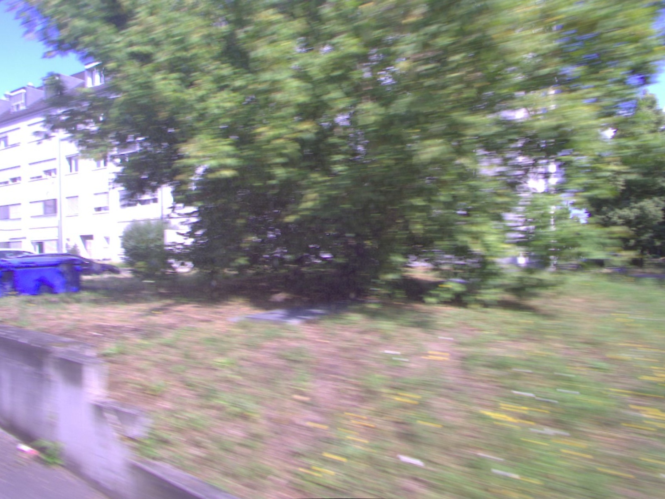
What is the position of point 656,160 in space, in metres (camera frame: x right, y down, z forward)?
(3.97, -1.04, 4.95)

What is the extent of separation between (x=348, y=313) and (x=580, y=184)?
4.11 metres

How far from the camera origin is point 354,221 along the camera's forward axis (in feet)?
17.5

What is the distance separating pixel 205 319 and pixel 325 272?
7.25 ft

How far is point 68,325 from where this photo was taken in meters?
4.14

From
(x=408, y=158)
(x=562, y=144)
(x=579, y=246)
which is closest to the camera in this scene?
(x=562, y=144)

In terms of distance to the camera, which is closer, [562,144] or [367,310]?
[562,144]

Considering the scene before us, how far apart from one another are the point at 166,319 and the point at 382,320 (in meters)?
2.43

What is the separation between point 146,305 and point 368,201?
3486 mm

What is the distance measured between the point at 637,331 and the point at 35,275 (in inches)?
391

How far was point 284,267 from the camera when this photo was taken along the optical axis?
7.13 m

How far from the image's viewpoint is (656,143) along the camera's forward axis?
4883mm

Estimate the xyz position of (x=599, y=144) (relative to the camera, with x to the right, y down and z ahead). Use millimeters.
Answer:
(3598, -1359, 5467)

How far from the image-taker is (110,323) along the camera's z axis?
173 inches

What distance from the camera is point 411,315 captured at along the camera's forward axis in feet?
16.2

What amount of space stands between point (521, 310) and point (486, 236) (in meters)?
1.06

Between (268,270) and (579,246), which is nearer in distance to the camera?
(579,246)

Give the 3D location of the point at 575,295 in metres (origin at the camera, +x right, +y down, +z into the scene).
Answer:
(3.83, 0.70, 6.35)

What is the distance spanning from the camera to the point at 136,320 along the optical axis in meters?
4.64

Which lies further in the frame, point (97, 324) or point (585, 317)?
point (585, 317)

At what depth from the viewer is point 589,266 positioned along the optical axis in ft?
14.3

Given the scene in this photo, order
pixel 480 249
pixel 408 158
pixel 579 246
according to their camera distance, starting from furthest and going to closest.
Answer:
pixel 480 249 → pixel 579 246 → pixel 408 158

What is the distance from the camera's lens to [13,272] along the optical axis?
7788 millimetres
